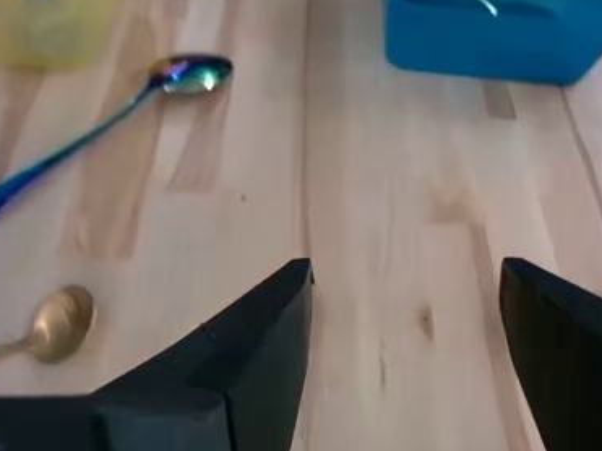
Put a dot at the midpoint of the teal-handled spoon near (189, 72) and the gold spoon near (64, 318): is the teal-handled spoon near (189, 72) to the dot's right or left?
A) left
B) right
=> B
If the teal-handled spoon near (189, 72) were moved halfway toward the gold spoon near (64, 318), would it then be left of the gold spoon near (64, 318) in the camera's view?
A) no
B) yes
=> A
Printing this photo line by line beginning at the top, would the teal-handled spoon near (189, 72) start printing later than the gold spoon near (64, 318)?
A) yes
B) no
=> B
